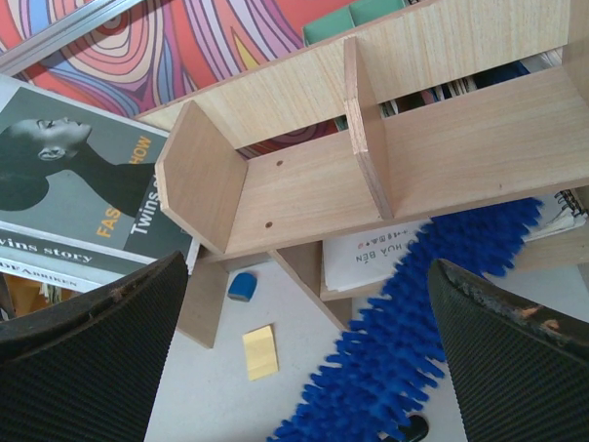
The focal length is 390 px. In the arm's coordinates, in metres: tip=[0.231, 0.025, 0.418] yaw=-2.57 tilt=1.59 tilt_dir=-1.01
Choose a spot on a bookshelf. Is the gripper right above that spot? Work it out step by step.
Bookshelf: pixel (540, 133)
Going straight down, the gripper lands at: (409, 392)
Error right in the image: about 0.152 m
Error up in the image: about 0.197 m
Image right, in the arm's axes = (cos(yaw), sin(yaw)) = (cos(-2.57), sin(-2.57)) = (-0.841, -0.541)
Image up, in the arm's axes = (-sin(yaw), cos(yaw)) = (0.541, -0.841)
Move = error right * image right + error up * image up = 0.152 * (-0.841, -0.541) + 0.197 * (0.541, -0.841) = (-0.021, -0.248) m
Target = tip + move = (0.231, 0.025) + (-0.021, -0.248) = (0.210, -0.223) m
Distance to move = sqrt((-0.021)^2 + (-0.248)^2) = 0.249 m
Lined up (within 0.02 m)? 0.249 >= 0.02, so no
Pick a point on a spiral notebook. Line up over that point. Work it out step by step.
Spiral notebook: pixel (358, 260)
Going straight down, the gripper lands at: (409, 392)
Error right in the image: about -0.059 m
Error up in the image: about 0.193 m
Image right, in the arm's axes = (cos(yaw), sin(yaw)) = (cos(-2.57), sin(-2.57)) = (-0.841, -0.541)
Image up, in the arm's axes = (-sin(yaw), cos(yaw)) = (0.541, -0.841)
Move = error right * image right + error up * image up = -0.059 * (-0.841, -0.541) + 0.193 * (0.541, -0.841) = (0.154, -0.130) m
Target = tip + move = (0.231, 0.025) + (0.154, -0.130) = (0.385, -0.105) m
Distance to move = sqrt(0.154^2 + (-0.130)^2) = 0.202 m
Lined up before moving (within 0.02 m)? 0.202 >= 0.02, so no
